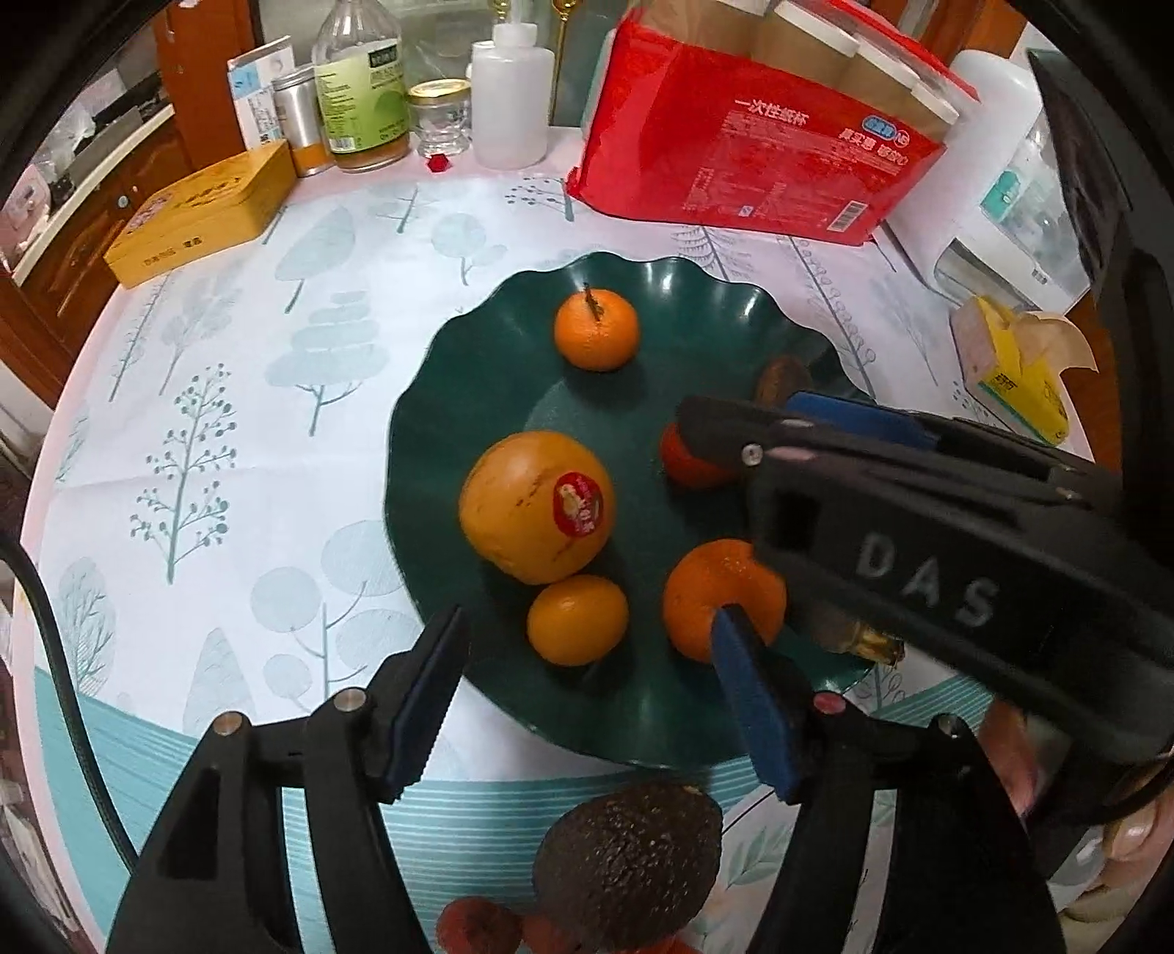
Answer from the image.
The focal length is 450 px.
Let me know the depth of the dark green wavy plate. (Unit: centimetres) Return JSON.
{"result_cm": 18.9}
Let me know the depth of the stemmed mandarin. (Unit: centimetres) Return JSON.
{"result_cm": 18.7}
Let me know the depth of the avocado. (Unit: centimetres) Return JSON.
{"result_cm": 9.9}
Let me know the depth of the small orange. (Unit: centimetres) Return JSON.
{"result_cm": 14.1}
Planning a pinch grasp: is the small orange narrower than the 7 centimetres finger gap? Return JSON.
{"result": true}
